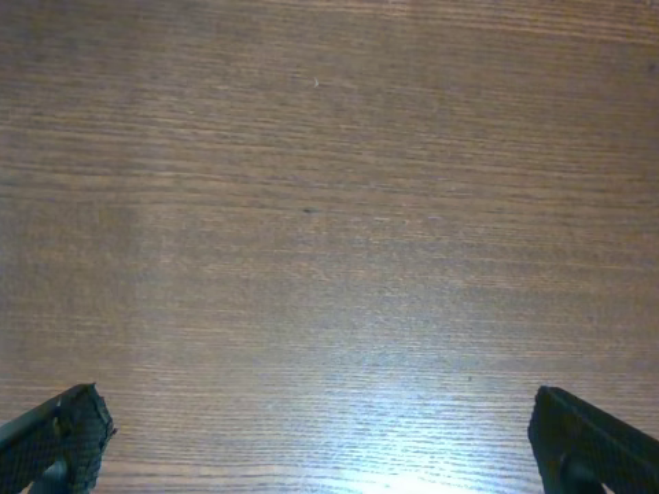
I want to know how far the spot at (159, 48) is from the camera. (in mm) No need to be exact. Just the number.
221
Is the spot at (490, 140) more than 100 mm from where the picture was taken?
yep
Depth to the spot at (378, 328), please. (in mm) No need to be exact. Just the number.
248
How far does the spot at (580, 379) lie from the point of view of this shot? (in mm) No need to be exact. Just the number.
267
is the spot at (553, 48) further away than 200 mm from cam
yep
How far from the camera would you say the spot at (559, 65) is? (in mm) No need to be exact. Just the number.
249
Could you work out the distance between the spot at (559, 65) and the spot at (553, 48)? (in mm) No need to be exact. Just the number.
9
How far away does the spot at (288, 147) sit from the point where this was shot? (in mm) No need to be exact. Just the number.
233
